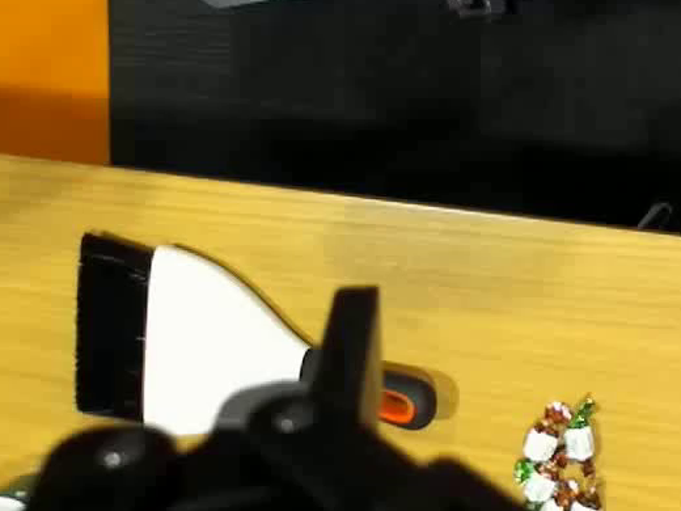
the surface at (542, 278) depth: 64.2 cm.
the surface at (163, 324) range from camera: 74.5 cm.
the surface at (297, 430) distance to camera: 11.4 cm.
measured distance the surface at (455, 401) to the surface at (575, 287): 12.2 cm.
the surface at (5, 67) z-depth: 180.5 cm.
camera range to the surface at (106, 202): 74.8 cm.
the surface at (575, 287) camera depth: 63.5 cm.
